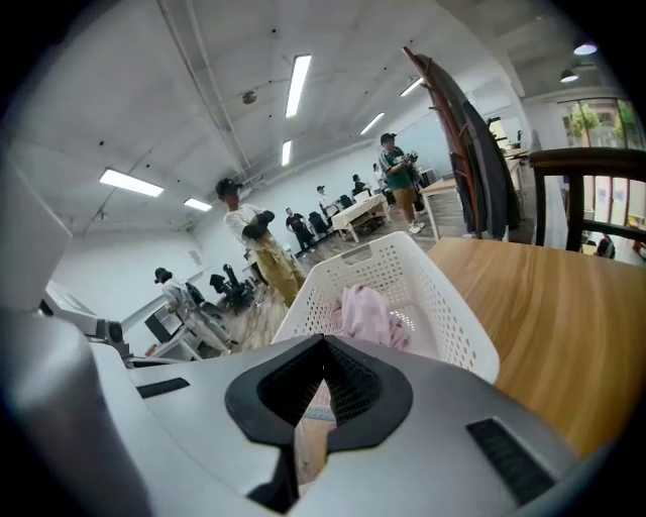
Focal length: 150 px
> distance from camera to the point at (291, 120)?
3.0 m
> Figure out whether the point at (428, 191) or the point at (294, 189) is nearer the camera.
the point at (428, 191)
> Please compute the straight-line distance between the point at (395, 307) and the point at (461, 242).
0.4 m
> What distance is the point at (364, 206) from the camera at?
3.4 m
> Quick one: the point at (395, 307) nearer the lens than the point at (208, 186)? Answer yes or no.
yes
